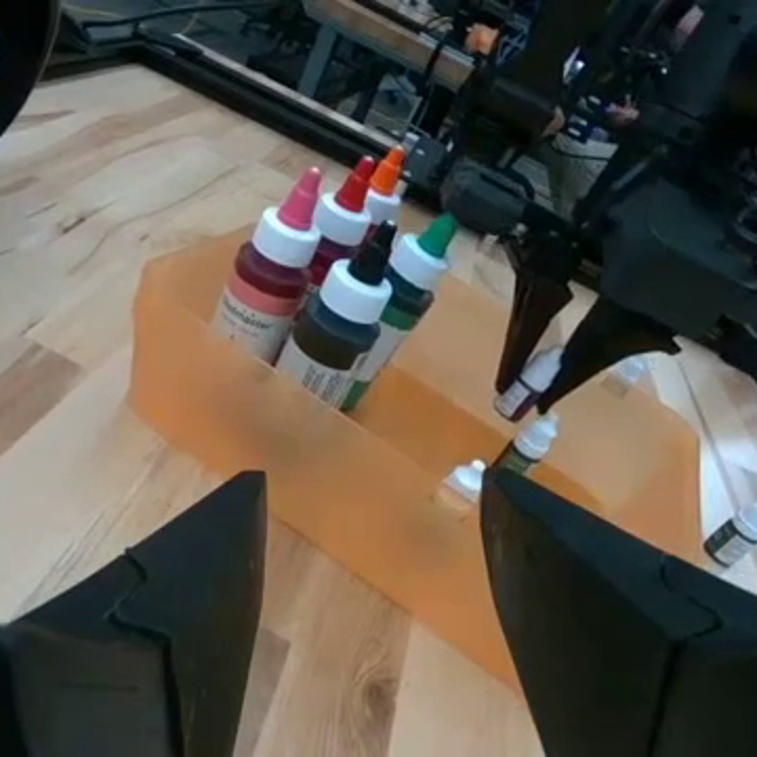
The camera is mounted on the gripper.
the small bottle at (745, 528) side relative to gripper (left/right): right
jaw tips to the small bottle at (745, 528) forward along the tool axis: 10 inches
